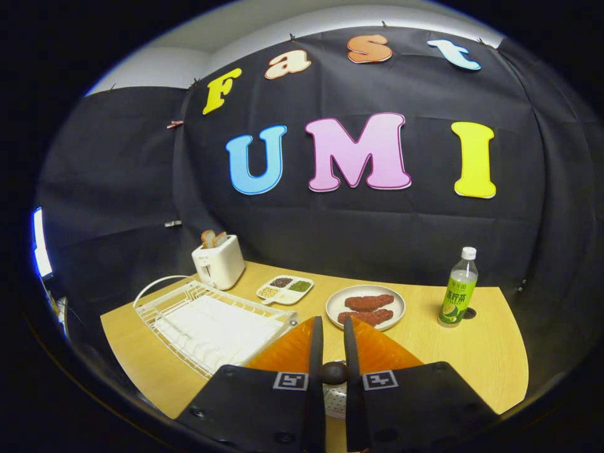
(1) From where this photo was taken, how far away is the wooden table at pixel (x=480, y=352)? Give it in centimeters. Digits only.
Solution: 19.9
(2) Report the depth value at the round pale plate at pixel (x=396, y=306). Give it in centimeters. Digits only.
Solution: 42.0
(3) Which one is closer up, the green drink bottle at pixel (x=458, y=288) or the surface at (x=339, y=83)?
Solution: green drink bottle at pixel (x=458, y=288)
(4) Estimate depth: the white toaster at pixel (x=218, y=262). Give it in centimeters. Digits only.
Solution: 61.1
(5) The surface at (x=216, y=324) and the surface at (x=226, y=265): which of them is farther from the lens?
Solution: surface at (x=226, y=265)
